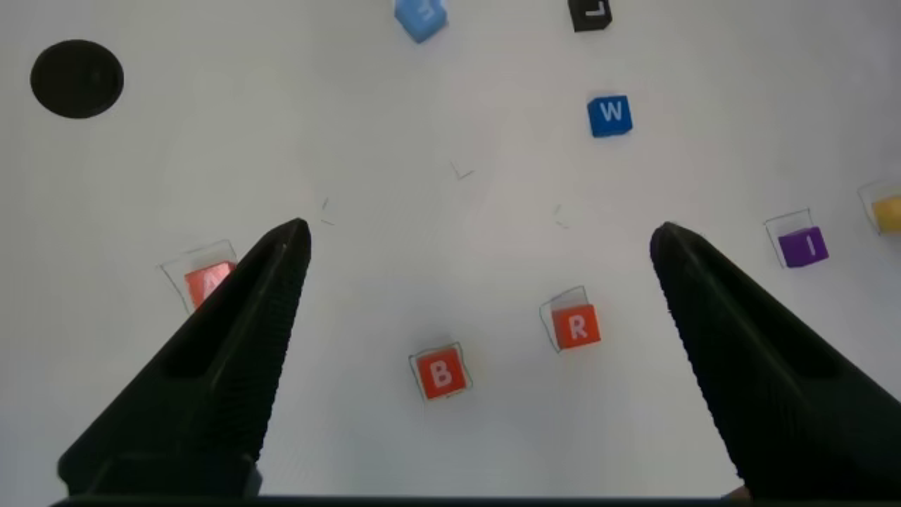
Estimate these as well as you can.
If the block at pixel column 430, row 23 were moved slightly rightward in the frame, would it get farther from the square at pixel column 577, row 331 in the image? no
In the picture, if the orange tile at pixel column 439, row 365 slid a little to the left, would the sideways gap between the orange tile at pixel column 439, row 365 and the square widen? yes
